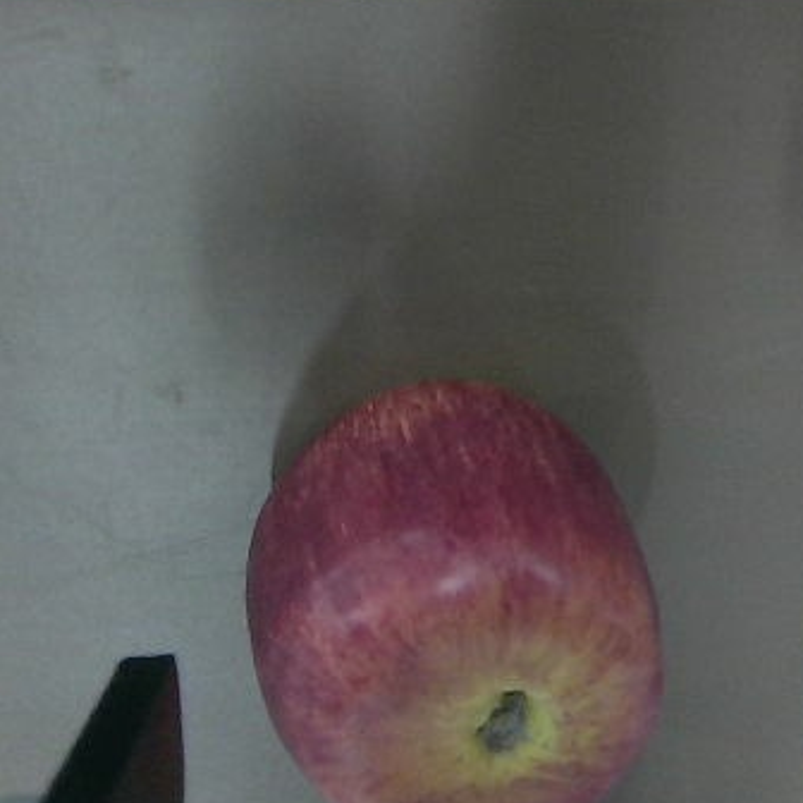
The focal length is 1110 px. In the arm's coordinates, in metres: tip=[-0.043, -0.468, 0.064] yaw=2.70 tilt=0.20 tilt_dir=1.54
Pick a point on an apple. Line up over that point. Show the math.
Apple: at (457, 656)
Where the gripper would land: (495, 614)
Offset right in the image ≈ -0.007 m
Offset up in the image ≈ -0.007 m
Image right, in the arm's axes = (cos(yaw), sin(yaw)) = (cos(2.70), sin(2.70)) = (-0.904, 0.427)
Image up, in the arm's axes = (-sin(yaw), cos(yaw)) = (-0.427, -0.904)
Move = offset right × image right + offset up × image up = -0.007 × (-0.904, 0.427) + (-0.007) × (-0.427, -0.904) = (0.009, 0.003) m
Target = tip + move = (-0.043, -0.468) + (0.009, 0.003) = (-0.034, -0.465) m
Distance to move = √(0.009² + 0.003²) = 0.009 m
Lined up already (within 0.02 m)? 0.009 < 0.02, so yes
